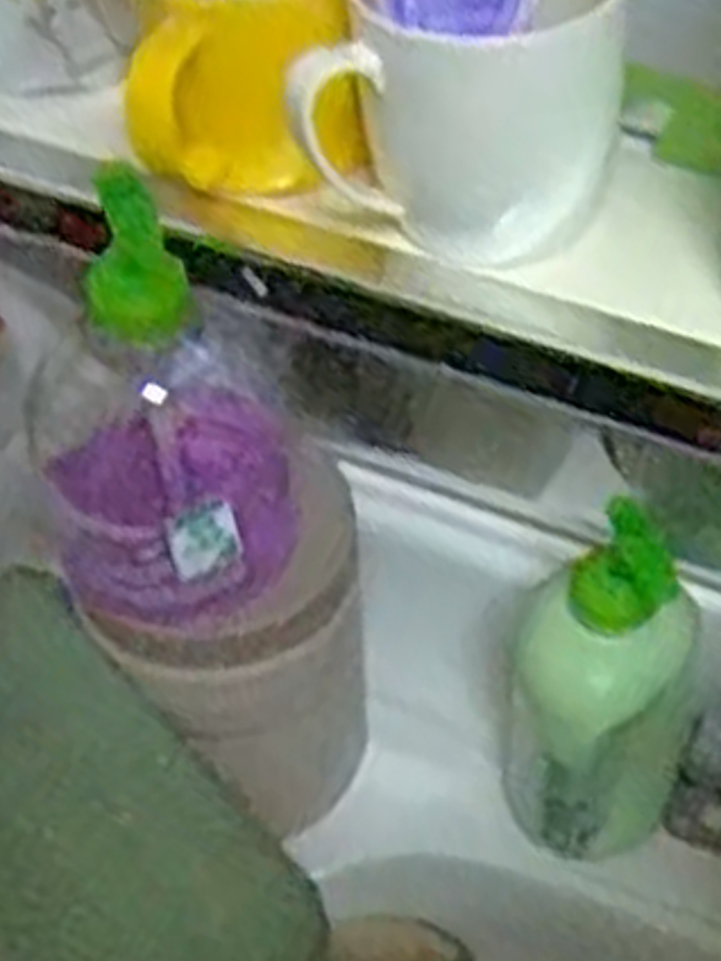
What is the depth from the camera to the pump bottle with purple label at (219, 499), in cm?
59.3
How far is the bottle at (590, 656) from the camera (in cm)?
63.8
